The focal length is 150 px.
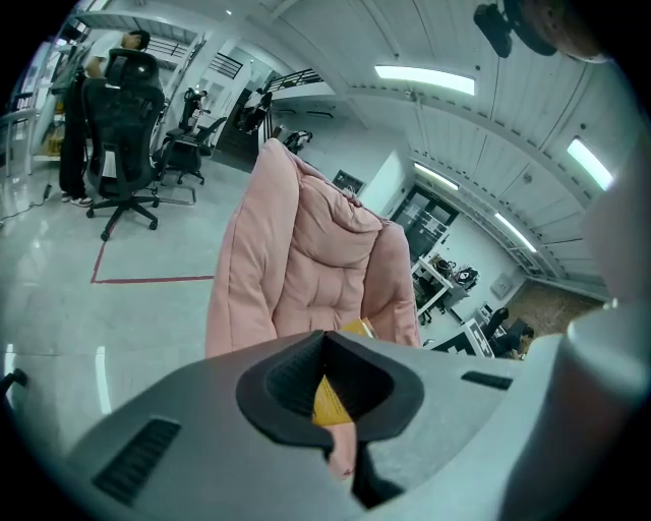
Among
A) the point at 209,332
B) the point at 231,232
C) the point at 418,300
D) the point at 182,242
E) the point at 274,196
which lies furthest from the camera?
the point at 418,300

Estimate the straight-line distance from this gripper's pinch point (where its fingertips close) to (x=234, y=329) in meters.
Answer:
0.143

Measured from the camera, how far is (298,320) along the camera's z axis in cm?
41.0

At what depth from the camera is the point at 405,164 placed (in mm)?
3546

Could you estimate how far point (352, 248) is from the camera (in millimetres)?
510

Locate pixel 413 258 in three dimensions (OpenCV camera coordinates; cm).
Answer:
(292.1, 3.7, 455.3)

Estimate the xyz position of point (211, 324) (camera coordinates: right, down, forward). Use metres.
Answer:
(-0.142, 0.084, 0.161)

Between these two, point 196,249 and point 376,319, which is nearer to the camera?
point 376,319

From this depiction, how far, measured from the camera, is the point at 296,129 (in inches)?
168.05

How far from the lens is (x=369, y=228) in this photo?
529 mm

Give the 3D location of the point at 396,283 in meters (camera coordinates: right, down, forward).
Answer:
(0.271, 0.095, 0.535)

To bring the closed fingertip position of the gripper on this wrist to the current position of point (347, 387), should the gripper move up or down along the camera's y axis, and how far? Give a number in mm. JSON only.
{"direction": "down", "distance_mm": 28}

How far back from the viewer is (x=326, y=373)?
10.0 cm

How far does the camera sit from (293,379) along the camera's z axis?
0.234 ft

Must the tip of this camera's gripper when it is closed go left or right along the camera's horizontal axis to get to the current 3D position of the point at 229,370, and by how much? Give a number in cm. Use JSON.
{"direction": "left", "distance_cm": 5.0}

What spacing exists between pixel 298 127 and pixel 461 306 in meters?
7.588

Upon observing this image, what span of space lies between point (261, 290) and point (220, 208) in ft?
6.075

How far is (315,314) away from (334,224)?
286 millimetres

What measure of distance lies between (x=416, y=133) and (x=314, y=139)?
9.362ft

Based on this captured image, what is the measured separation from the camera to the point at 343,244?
0.483 meters

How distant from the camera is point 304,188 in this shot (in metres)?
0.373

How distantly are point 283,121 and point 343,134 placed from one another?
268.5 centimetres

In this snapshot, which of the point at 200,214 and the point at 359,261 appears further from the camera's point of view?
the point at 200,214

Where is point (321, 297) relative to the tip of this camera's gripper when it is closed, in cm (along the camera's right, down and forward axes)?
(-1.2, 7.4, 37.0)

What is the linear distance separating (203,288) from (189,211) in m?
1.007

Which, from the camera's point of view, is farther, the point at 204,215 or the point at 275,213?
the point at 204,215

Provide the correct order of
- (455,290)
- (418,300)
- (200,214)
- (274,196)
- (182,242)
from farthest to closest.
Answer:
1. (418,300)
2. (455,290)
3. (200,214)
4. (182,242)
5. (274,196)
